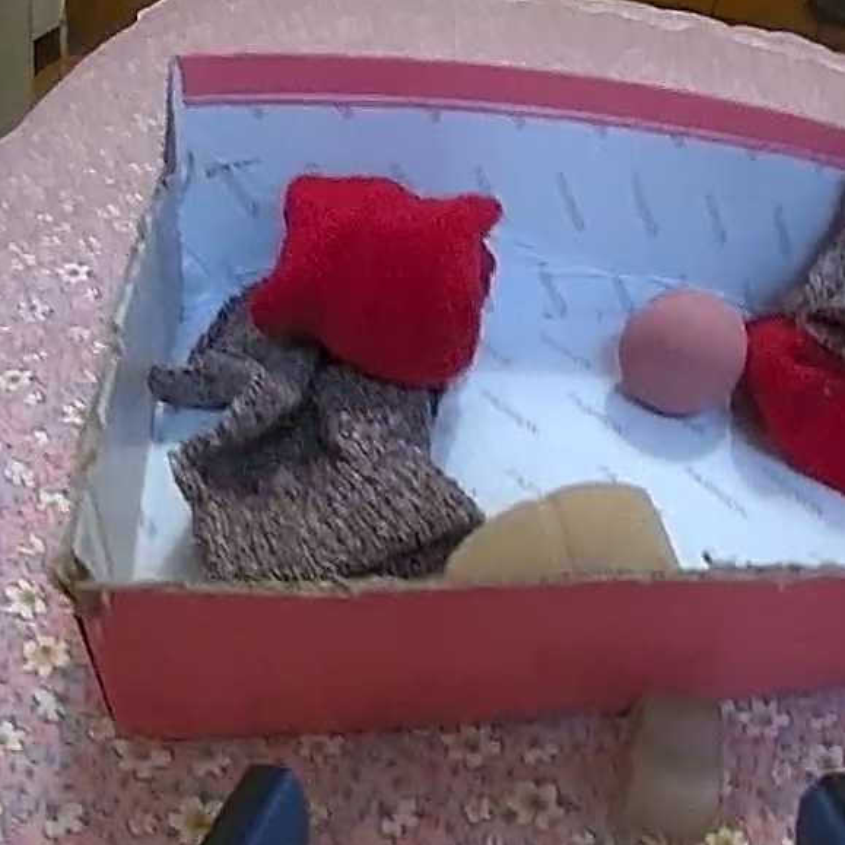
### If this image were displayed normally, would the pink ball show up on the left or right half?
right

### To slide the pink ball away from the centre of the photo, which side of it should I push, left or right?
left

